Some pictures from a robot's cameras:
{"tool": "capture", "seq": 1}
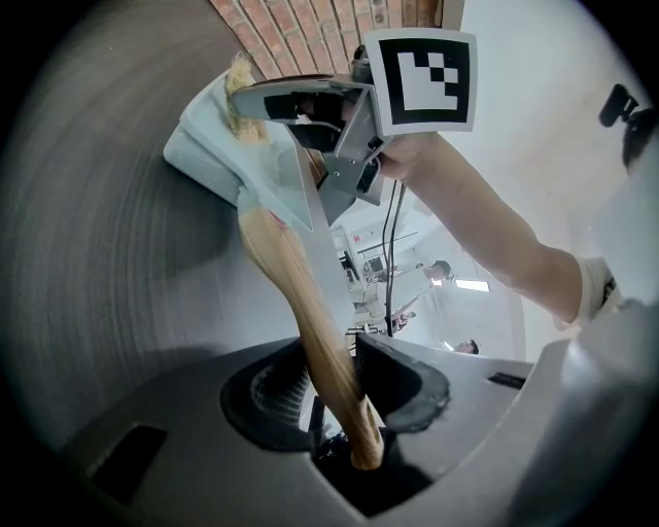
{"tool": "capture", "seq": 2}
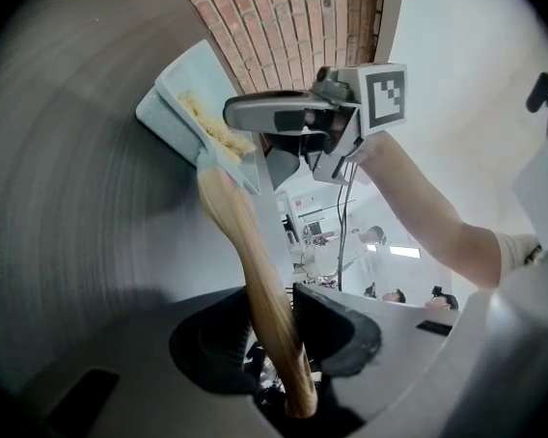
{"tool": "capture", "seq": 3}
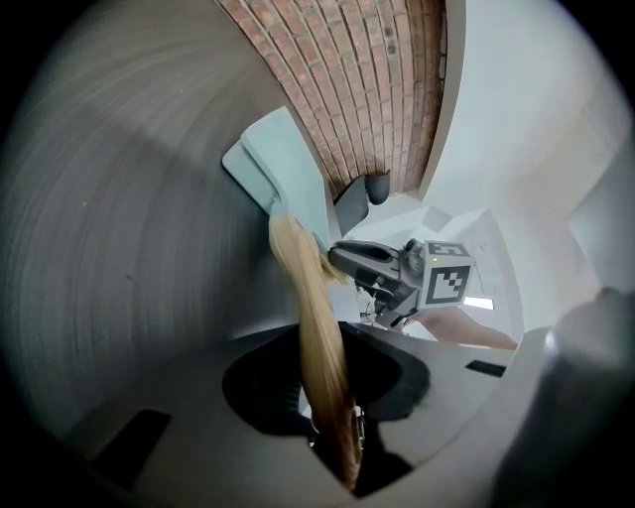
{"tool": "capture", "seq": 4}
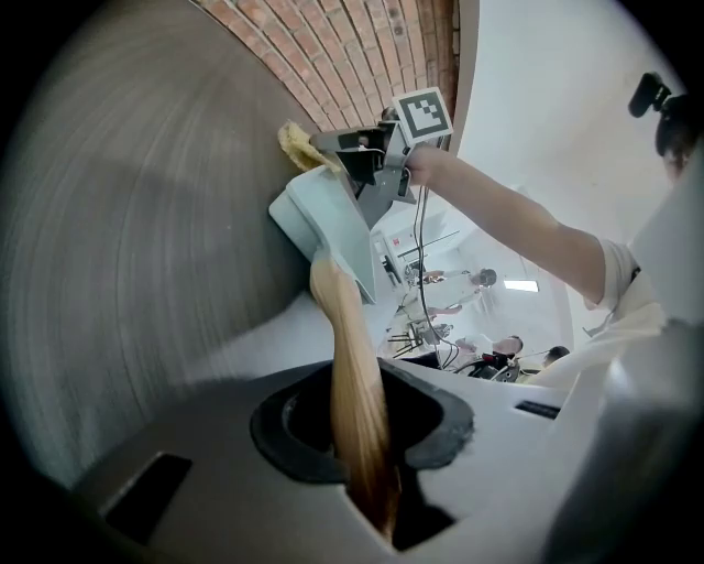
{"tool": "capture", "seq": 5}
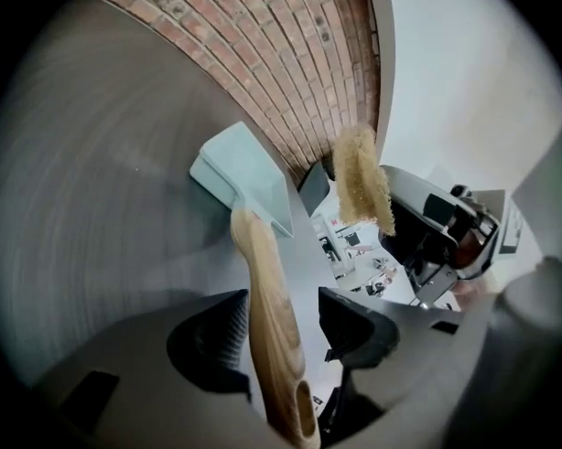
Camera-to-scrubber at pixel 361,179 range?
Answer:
Depth: 105 mm.
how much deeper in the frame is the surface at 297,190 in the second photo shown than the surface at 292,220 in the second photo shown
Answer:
The gap is 189 mm.
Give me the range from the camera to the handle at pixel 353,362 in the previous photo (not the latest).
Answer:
77 mm.
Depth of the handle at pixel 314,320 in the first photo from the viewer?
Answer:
82 mm from the camera.
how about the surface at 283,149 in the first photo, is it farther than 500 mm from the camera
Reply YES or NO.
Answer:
NO
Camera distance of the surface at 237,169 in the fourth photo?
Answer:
That's 104 mm.
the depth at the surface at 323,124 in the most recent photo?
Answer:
Around 656 mm.
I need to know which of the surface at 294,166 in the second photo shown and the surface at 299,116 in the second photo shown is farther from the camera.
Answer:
The surface at 294,166 in the second photo shown is further.
